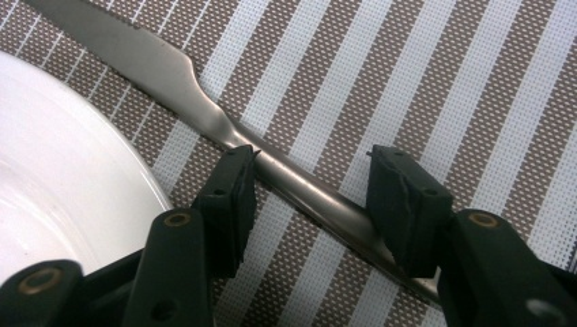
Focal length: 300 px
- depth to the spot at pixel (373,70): 11.6 centimetres.
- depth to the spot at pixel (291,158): 11.4 centimetres.
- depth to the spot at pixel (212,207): 6.8 centimetres.
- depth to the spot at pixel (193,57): 12.0 centimetres.
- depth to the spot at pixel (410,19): 11.8 centimetres.
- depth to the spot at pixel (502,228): 6.3 centimetres.
